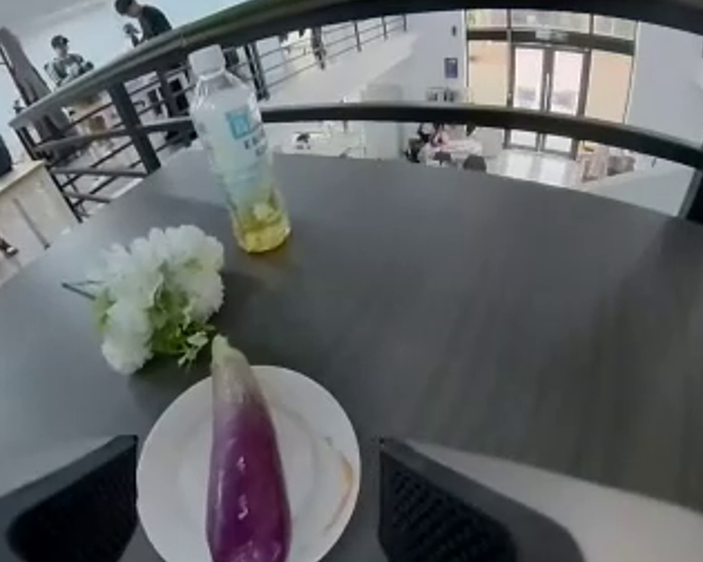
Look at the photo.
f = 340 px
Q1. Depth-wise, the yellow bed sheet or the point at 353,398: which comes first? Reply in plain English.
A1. This photo doesn't show any yellow bed sheet.

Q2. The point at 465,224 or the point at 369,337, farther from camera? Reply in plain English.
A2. The point at 465,224 lies farther out.

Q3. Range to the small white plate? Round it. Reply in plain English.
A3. Its depth is about 21 centimetres.

